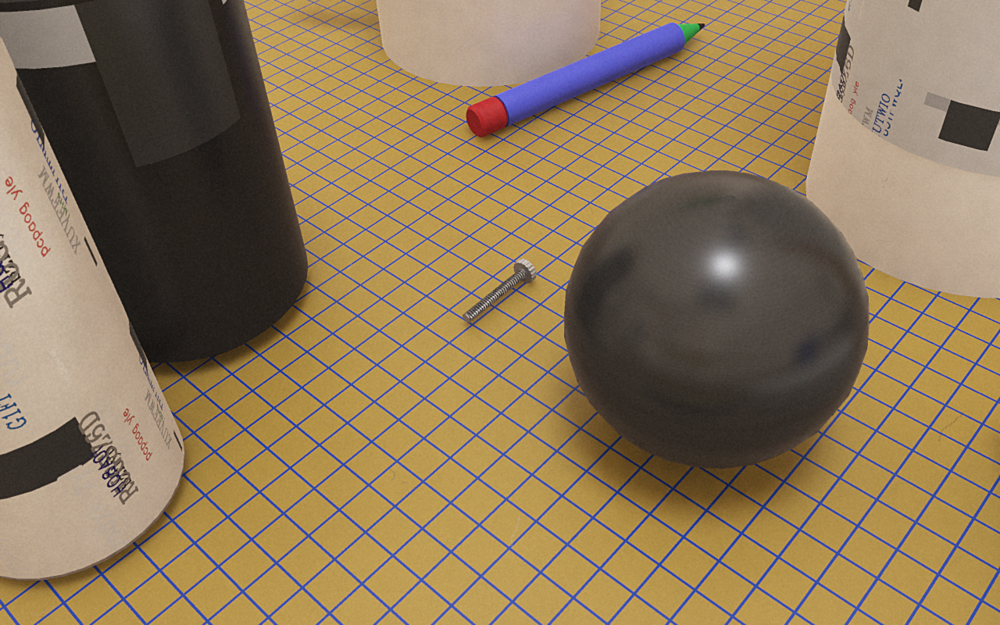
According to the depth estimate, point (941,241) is 249 mm from the camera.
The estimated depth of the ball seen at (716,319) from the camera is 176 mm.
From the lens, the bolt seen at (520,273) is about 266 mm away.
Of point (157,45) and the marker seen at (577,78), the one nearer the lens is point (157,45).
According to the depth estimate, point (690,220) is 183 mm from the camera.
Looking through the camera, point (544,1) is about 333 mm away.
